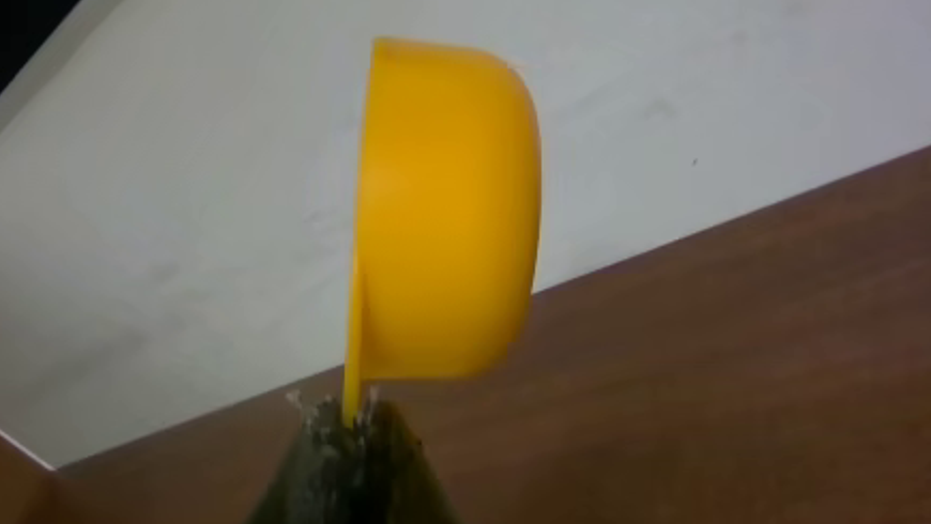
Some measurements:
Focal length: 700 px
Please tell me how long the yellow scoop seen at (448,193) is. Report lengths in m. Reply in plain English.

The estimated length of the yellow scoop seen at (448,193) is 0.050 metres.

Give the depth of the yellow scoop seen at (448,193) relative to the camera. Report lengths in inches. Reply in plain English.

The range from the camera to the yellow scoop seen at (448,193) is 3.7 inches.

